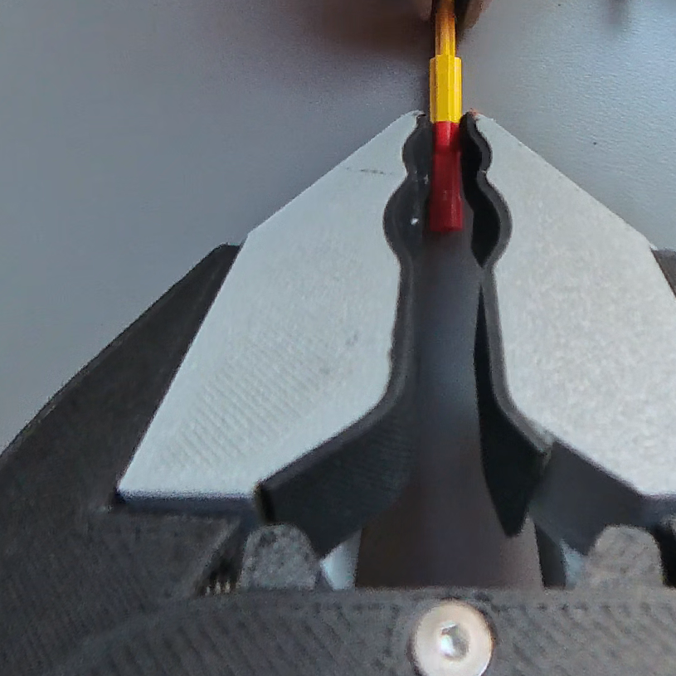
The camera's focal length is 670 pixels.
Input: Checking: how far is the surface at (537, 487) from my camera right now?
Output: approx. 7.4 centimetres
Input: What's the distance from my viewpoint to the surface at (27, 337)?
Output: approx. 16.4 centimetres
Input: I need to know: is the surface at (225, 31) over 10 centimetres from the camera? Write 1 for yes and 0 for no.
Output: 1
